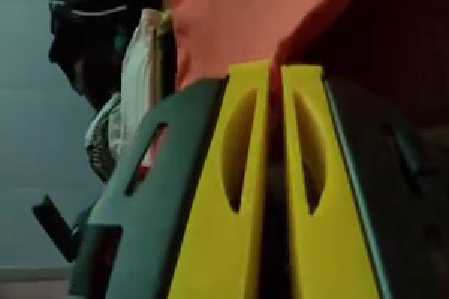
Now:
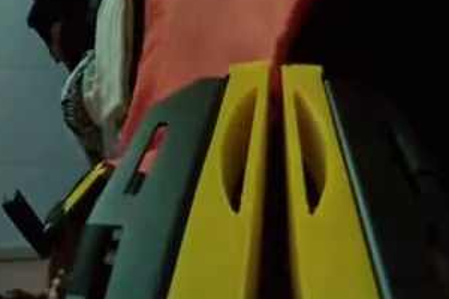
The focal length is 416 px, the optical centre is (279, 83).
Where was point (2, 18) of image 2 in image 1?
[22, 38]
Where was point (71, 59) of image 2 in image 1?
[94, 97]
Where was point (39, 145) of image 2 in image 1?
[62, 167]
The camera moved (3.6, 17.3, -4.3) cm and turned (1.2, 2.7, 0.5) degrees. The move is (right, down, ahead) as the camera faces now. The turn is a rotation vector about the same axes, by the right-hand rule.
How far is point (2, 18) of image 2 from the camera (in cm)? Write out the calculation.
In image 1: (22, 38)
Lens distortion: too large to triangulate
Depth by eye ≈ 212.0 cm
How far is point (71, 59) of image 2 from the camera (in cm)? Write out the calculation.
In image 1: (94, 97)
Lens distortion: too large to triangulate
Depth by eye ≈ 142.8 cm
